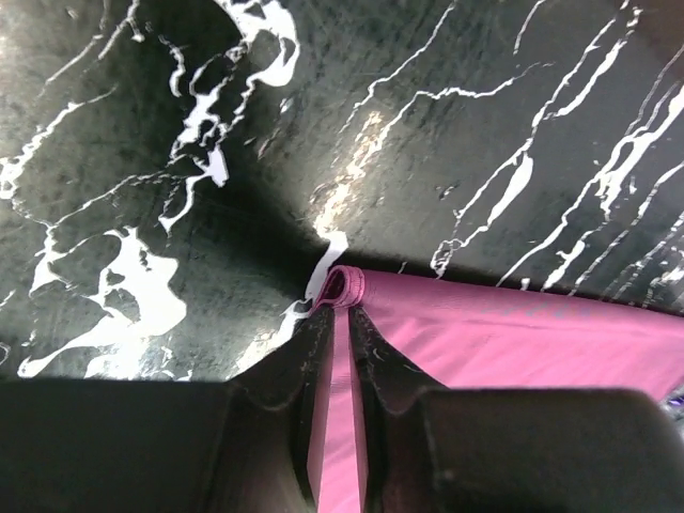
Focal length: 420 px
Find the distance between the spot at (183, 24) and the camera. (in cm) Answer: 8.3 centimeters
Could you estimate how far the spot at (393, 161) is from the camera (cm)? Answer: 12.4 centimeters
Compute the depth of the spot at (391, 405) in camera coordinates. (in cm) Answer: 6.3 centimeters
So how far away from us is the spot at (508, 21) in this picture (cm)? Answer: 11.1 centimeters
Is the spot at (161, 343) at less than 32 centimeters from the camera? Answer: Yes
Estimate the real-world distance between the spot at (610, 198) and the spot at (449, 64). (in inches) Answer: 4.5 inches
